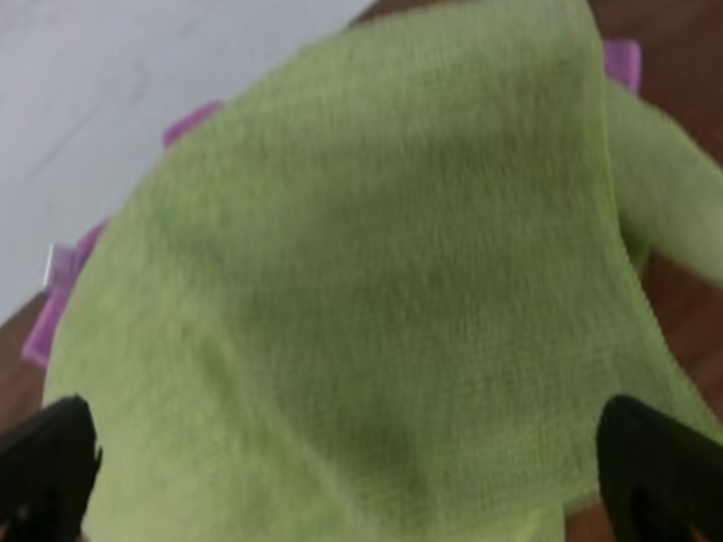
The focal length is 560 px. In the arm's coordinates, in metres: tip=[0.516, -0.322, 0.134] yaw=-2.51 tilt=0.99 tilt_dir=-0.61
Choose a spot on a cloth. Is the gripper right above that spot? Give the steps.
Cloth: pixel (360, 329)
Where the gripper would land: (461, 477)
Error right in the picture ≈ -0.020 m
Error up in the picture ≈ 0.040 m
Picture right, in the arm's axes = (cos(yaw), sin(yaw)) = (cos(-2.51), sin(-2.51)) = (-0.807, -0.590)
Picture up, in the arm's axes = (-sin(yaw), cos(yaw)) = (0.590, -0.807)
Move = error right × picture right + error up × picture up = -0.020 × (-0.807, -0.590) + 0.040 × (0.590, -0.807) = (0.040, -0.020) m
Target = tip + move = (0.516, -0.322) + (0.040, -0.020) = (0.556, -0.342) m
Length of the move = √(0.040² + (-0.020)²) = 0.045 m
Lined up (within 0.02 m)? 0.045 ≥ 0.02, so no
